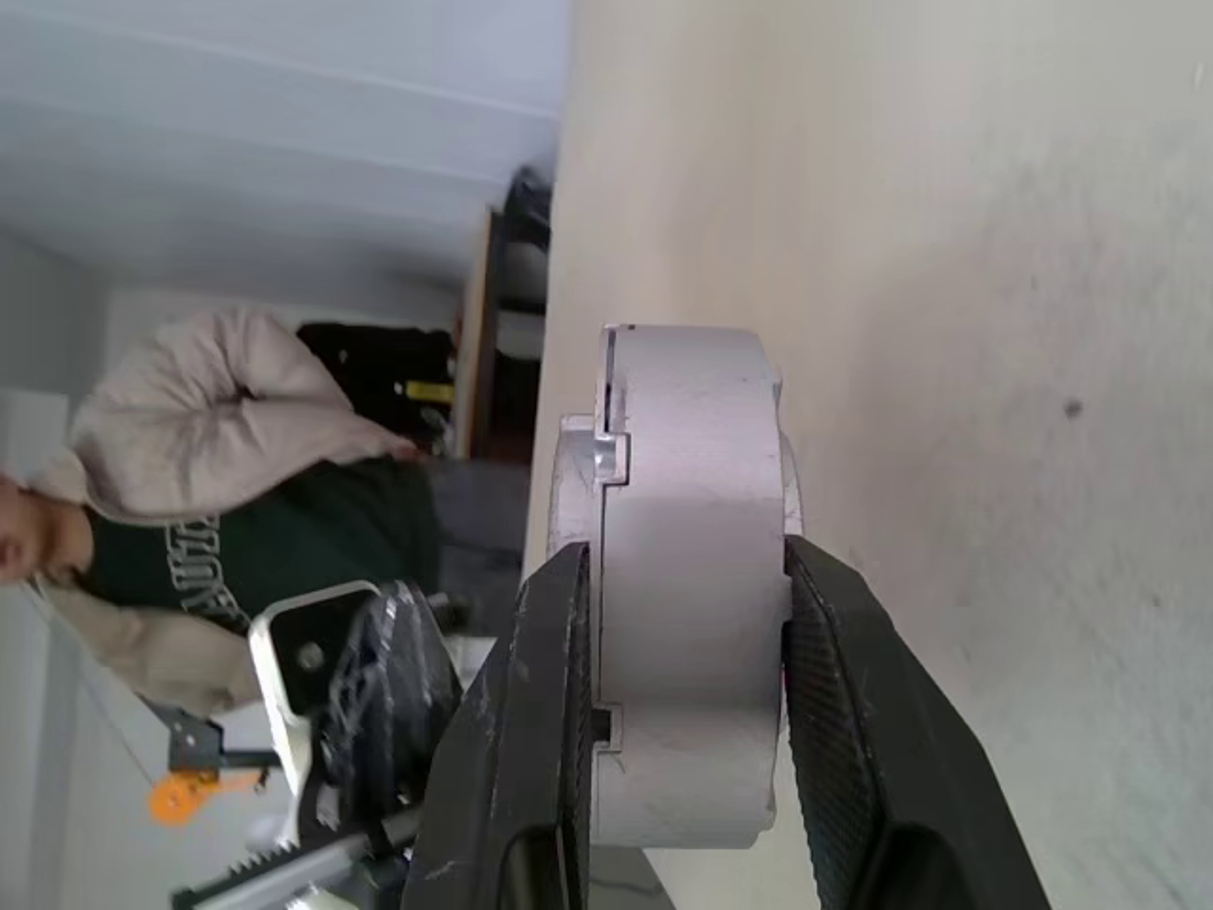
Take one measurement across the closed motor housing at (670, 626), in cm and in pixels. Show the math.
Real size ≈ 7.4 cm
Opposite edges: (661, 849), (684, 326)
Apparent size = √((684 − 661)² + (849 − 326)²) = 524 px
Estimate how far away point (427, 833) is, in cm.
6.0
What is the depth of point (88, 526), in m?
1.090
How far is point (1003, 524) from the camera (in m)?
0.149
